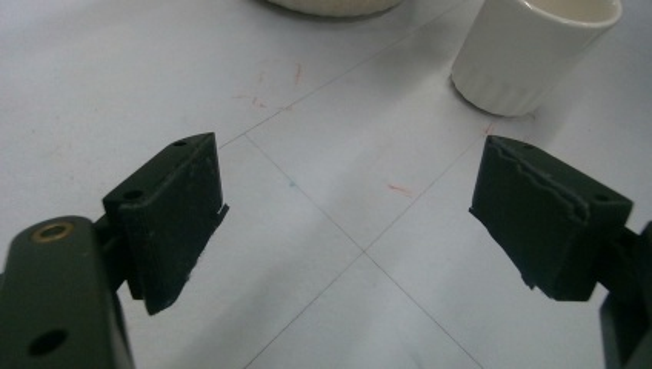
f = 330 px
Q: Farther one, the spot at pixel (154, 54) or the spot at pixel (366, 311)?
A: spot at pixel (154, 54)
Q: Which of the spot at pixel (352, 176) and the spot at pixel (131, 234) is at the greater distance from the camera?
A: spot at pixel (352, 176)
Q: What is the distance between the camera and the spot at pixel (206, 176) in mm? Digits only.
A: 91
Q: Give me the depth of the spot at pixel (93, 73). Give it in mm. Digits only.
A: 198
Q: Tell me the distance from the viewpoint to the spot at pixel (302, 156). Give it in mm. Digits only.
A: 184
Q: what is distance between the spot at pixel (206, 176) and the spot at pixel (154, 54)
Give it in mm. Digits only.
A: 165
